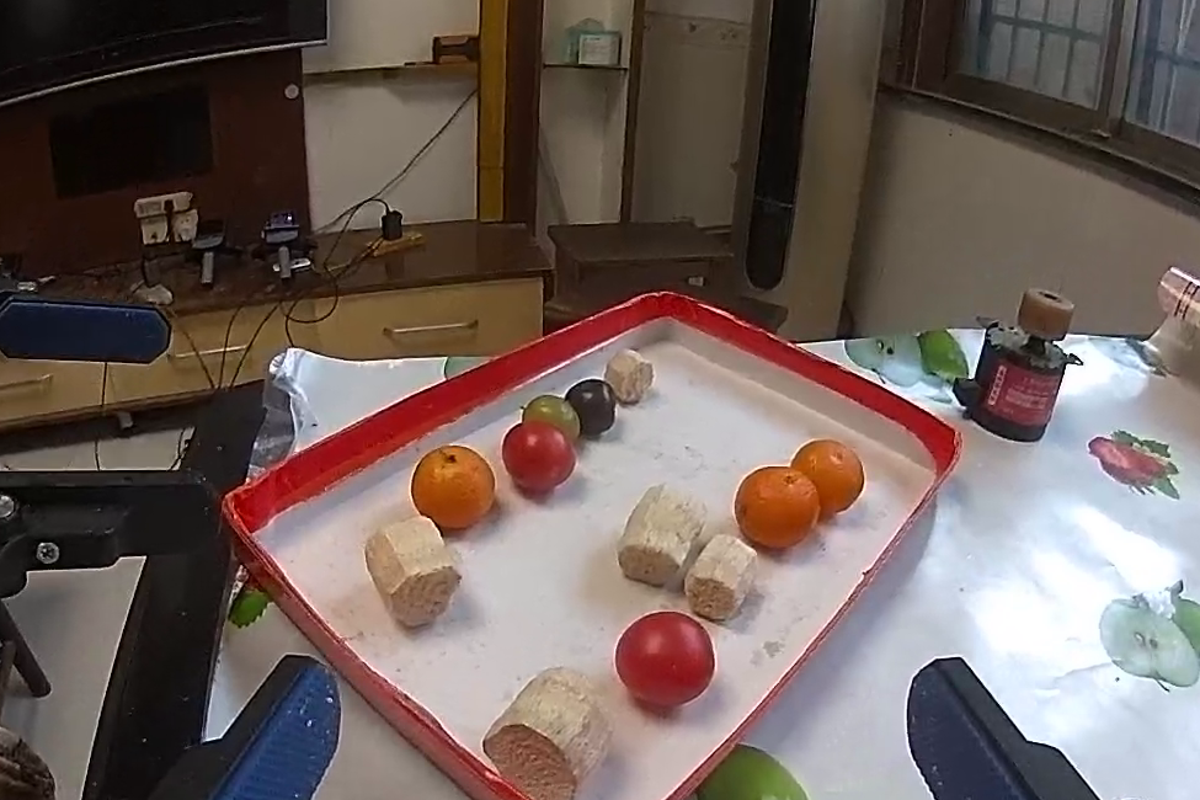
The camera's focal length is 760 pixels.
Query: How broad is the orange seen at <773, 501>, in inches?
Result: 1.5 in
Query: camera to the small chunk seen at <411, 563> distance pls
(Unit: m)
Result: 0.257 m
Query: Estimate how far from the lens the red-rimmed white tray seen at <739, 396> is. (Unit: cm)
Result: 42.7 cm
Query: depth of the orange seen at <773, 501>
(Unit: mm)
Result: 314 mm
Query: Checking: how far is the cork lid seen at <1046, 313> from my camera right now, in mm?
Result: 395 mm
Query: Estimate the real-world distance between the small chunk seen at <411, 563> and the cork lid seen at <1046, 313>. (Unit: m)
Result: 0.375 m
